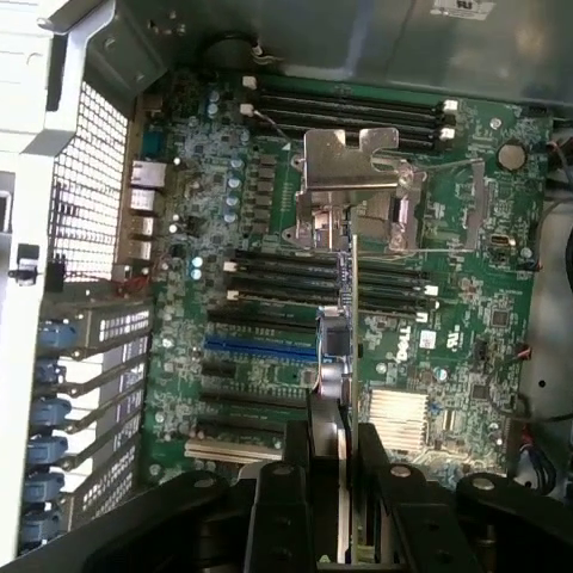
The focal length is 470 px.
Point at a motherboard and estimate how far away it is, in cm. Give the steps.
Pixel: (244, 277)
Edges: (154, 277), (531, 282)
Span in the image = sqrt((531 - 154)^2 + (282 - 277)^2) = 377 px
Real span ≈ 28.6 cm
Depth = focal length * real span / span in the image = 470 * 28.6 / 377 = 35.7 cm
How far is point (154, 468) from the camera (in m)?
0.364
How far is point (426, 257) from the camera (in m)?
0.353
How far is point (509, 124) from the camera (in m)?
0.348
